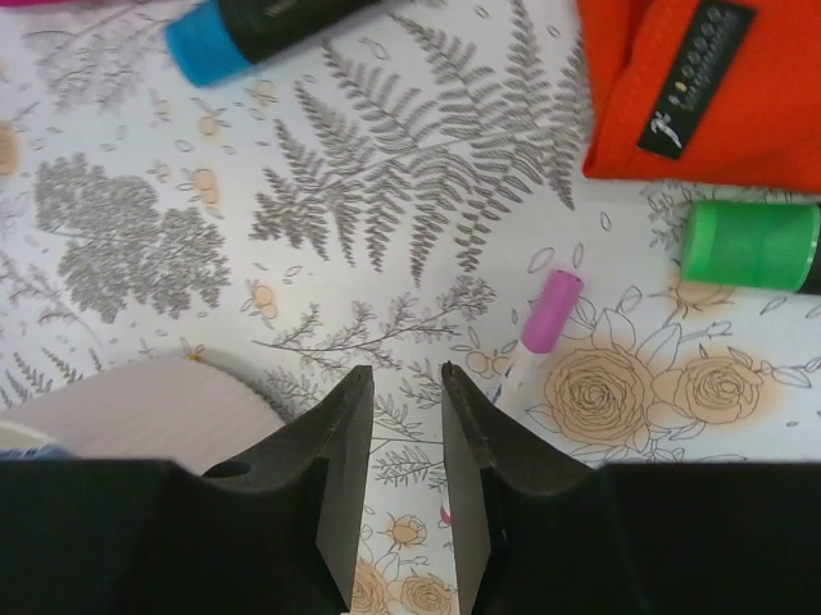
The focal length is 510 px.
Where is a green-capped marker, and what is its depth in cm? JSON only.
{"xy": [749, 246], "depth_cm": 15.0}
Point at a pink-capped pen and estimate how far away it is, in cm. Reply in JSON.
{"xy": [552, 311], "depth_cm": 18.4}
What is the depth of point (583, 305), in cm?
18.7
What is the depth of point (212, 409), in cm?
20.8
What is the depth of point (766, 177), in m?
0.140
